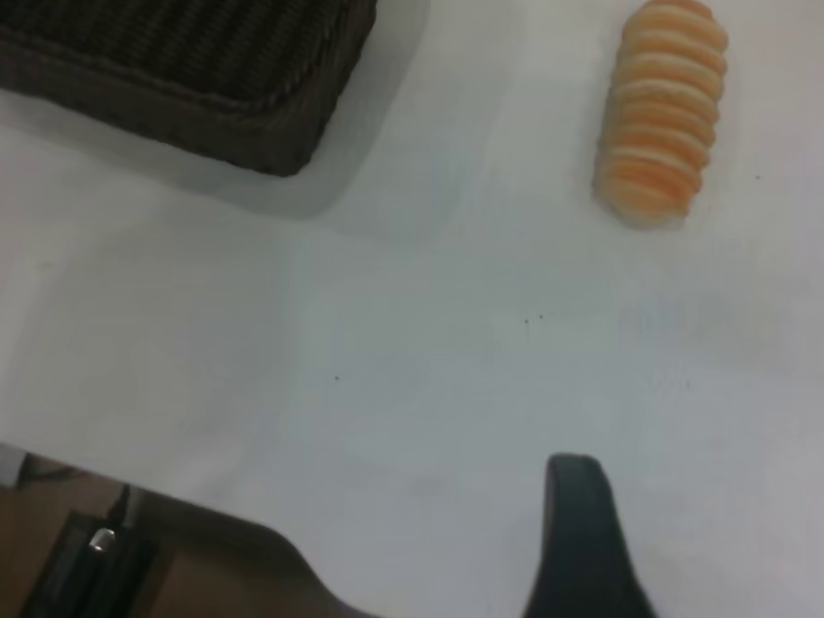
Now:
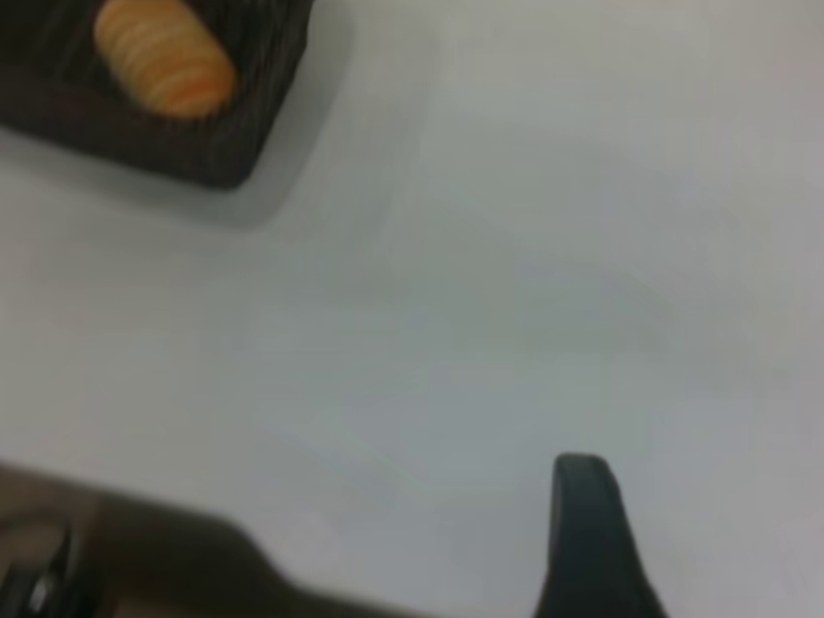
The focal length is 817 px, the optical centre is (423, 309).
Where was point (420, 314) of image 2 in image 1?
[487, 320]
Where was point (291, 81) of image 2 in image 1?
[358, 58]
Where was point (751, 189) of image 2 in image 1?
out of view
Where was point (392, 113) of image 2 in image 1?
[465, 95]
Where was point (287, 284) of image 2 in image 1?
[345, 281]
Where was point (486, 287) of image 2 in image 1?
[561, 293]
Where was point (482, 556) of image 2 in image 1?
hidden
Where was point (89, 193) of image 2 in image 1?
[142, 174]
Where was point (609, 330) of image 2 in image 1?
[697, 347]
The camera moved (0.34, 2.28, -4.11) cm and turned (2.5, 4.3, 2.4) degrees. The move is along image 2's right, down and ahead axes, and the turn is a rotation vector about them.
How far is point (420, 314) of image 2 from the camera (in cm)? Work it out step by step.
In image 1: (487, 320)
Lens distortion: small
With the camera's turn undone = (487, 320) rotated by (-2.5, -4.3, -2.4) degrees = (427, 354)
Shift in y = 354 - 314 = 40 px
Pixels from centre = 354 - 309 = 45 px
Depth = (focal length · move down - pixels from centre · move ahead) / shift = (817 · 2.28 - 45 · (-4.11)) / 40 = (1862.76 - (-184.95)) / 40 = 2047.71 / 40 = 51.2 cm
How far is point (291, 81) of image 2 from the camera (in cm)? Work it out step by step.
In image 1: (358, 58)
Lens distortion: small
With the camera's turn undone = (358, 58) rotated by (-2.5, -4.3, -2.4) degrees = (287, 99)
Shift in y = 99 - 81 = 18 px
Pixels from centre = 99 - 309 = -210 px
Depth = (focal length · move down - pixels from centre · move ahead) / shift = (817 · 2.28 - (-210) · (-4.11)) / 18 = (1862.76 - 863.1) / 18 = 999.66 / 18 = 55.5 cm
